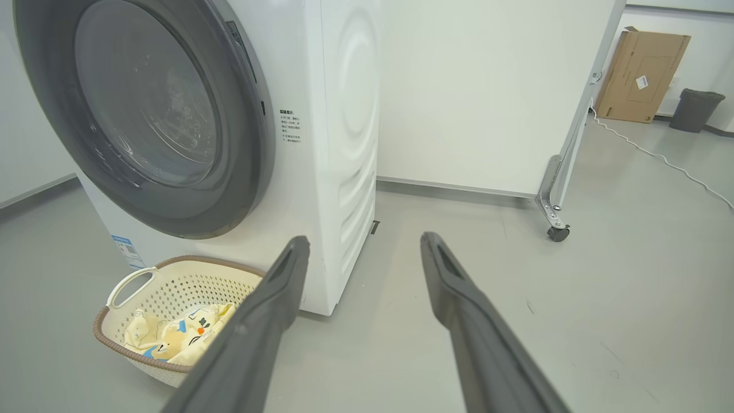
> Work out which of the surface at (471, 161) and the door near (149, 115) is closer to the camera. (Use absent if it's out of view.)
door near (149, 115)
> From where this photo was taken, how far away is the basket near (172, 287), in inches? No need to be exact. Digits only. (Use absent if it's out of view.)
25
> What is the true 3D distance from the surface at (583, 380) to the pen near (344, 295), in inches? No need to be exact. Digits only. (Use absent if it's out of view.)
absent
